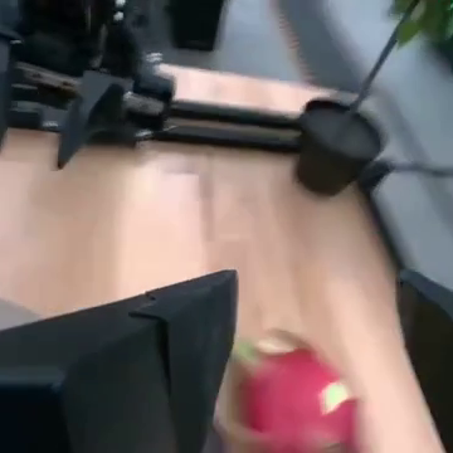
Going 10 cm along the direction the fingers point: short of the dragon fruit at x=286, y=397 still? Return a boolean.
True
how much to nudge the hand left or right for the dragon fruit at x=286, y=397
Tell me briefly.
Estimate: 0.4 cm left.
